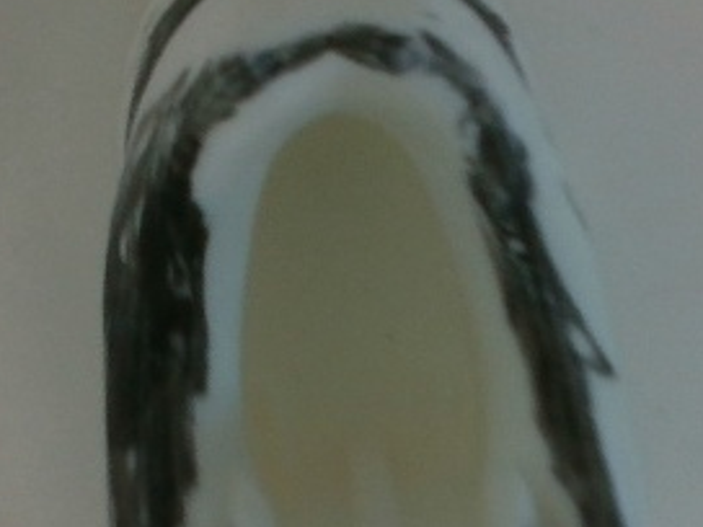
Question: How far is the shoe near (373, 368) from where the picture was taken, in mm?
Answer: The shoe near (373, 368) sits about 157 millimetres away.

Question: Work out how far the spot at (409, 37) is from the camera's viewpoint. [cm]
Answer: Maybe 10.1 centimetres.

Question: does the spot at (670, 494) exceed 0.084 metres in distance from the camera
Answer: yes

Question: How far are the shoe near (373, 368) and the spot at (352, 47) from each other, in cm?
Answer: About 6.6 centimetres, straight-line.

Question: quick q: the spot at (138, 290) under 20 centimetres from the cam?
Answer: yes

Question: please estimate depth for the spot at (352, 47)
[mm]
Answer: Somewhere near 100 millimetres.

